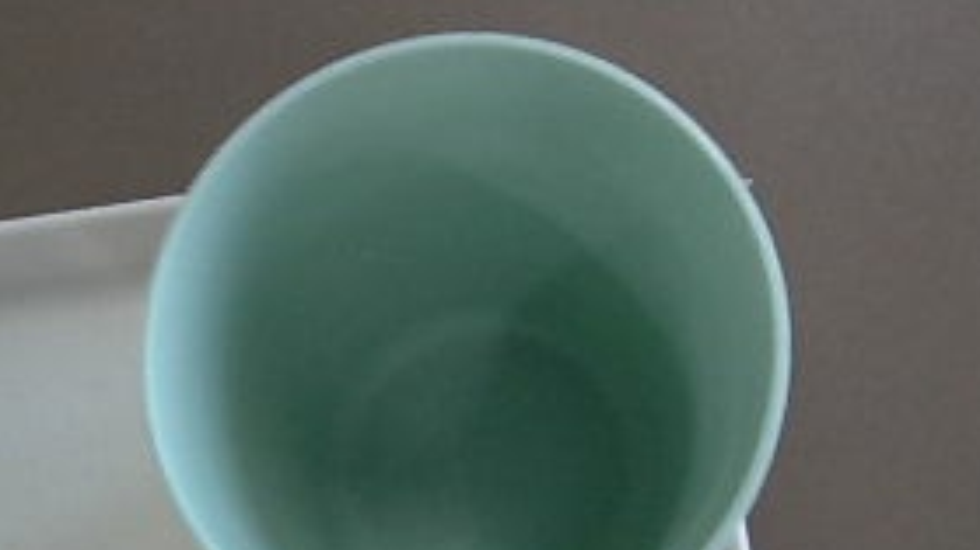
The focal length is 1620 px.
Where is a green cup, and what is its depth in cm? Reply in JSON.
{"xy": [467, 338], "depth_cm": 26.6}
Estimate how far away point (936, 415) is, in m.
0.264
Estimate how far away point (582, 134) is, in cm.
20.3
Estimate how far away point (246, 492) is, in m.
0.216
